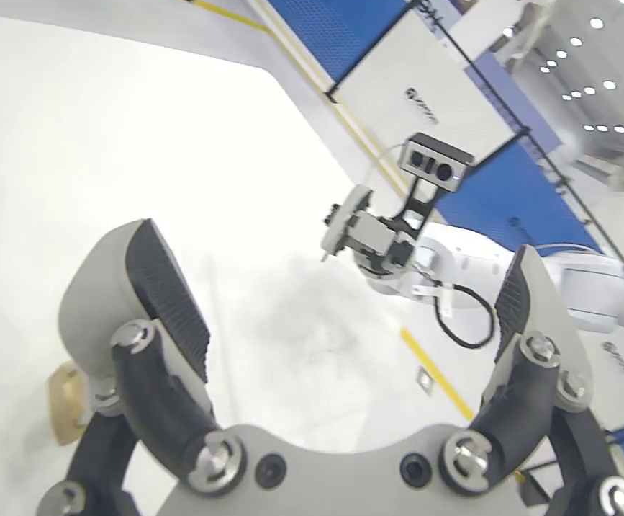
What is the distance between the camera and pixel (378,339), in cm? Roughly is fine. Approximately 54 cm.
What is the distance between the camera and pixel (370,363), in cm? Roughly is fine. Approximately 49 cm.
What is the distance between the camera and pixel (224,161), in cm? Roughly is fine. Approximately 50 cm.
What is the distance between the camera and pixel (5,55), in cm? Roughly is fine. Approximately 33 cm.
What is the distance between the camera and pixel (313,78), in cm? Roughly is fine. Approximately 330 cm.
